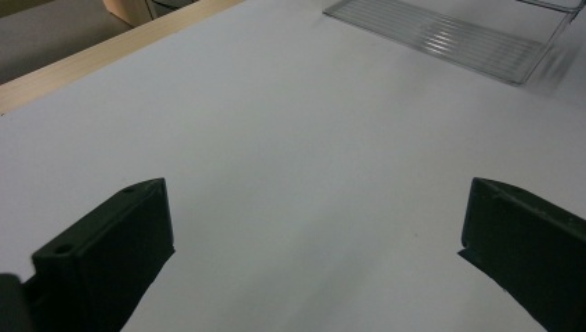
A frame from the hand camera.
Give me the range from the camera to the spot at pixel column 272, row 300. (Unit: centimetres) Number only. 18.1
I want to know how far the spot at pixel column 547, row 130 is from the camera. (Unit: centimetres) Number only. 26.6
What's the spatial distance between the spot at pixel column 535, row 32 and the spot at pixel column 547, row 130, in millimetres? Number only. 177
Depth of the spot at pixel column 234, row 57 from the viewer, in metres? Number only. 0.342
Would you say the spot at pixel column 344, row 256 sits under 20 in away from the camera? yep
